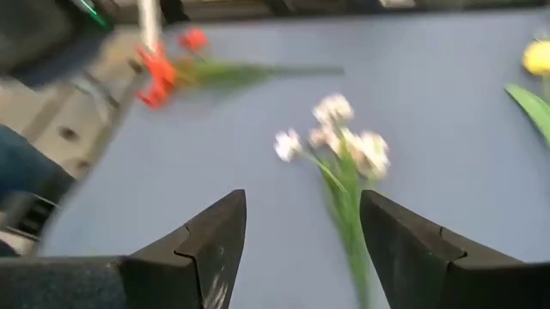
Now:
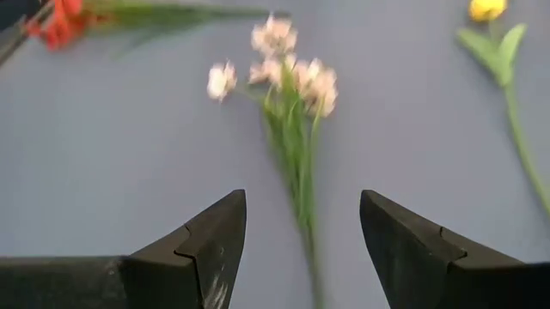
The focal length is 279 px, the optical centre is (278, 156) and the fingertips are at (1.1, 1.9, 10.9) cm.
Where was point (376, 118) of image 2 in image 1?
[425, 181]
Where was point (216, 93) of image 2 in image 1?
[282, 157]
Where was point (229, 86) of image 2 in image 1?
[293, 150]
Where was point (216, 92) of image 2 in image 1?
[282, 155]
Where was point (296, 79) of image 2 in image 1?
[353, 151]
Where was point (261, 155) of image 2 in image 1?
[321, 214]
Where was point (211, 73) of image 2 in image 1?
[277, 139]
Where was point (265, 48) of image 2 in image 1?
[326, 121]
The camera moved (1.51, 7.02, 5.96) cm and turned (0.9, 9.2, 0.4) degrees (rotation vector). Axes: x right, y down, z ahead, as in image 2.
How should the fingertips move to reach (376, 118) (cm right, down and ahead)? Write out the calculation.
Same point in image 1: (425, 181)
Lens distortion: small
Corrected for the turn = (425, 181) rotated by (-0.9, -9.2, -0.4) degrees = (372, 183)
Shift in y = 183 - 118 = 65 px
Pixels from centre = 183 - 156 = 27 px
Depth = (focal length * move down - pixels from centre * move ahead) / shift = (279 * 7.02 - 27 * 5.96) / 65 = (1958.58 - 160.92) / 65 = 1797.66 / 65 = 27.7 cm
Right of the camera = (x - centre x) * depth / focal length = (376 - 278) * 27.7 / 279 = 9.7 cm
Down from the camera = (y - centre y) * depth / focal length = (118 - 156) * 27.7 / 279 = -3.8 cm
Offset = (right, down, depth) - fingertips = (9.7, -3.8, 27.7) - (1.1, 1.9, 10.9) = (8.6, -5.7, 16.8) cm
Would the fingertips close on that exact spot? no
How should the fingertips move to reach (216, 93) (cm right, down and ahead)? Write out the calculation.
Same point in image 1: (282, 157)
Lens distortion: small
Corrected for the turn = (282, 157) rotated by (-0.9, -9.2, -0.4) degrees = (237, 162)
Shift in y = 162 - 93 = 69 px
Pixels from centre = 162 - 156 = 6 px
Depth = (focal length * move down - pixels from centre * move ahead) / shift = (279 * 7.02 - 6 * 5.96) / 69 = (1958.58 - 35.76) / 69 = 1922.82 / 69 = 27.9 cm
Right of the camera = (x - centre x) * depth / focal length = (216 - 278) * 27.9 / 279 = -6.2 cm
Down from the camera = (y - centre y) * depth / focal length = (93 - 156) * 27.9 / 279 = -6.3 cm
Offset = (right, down, depth) - fingertips = (-6.2, -6.3, 27.9) - (1.1, 1.9, 10.9) = (-7.3, -8.2, 17.0) cm
Would the fingertips close on that exact spot? no
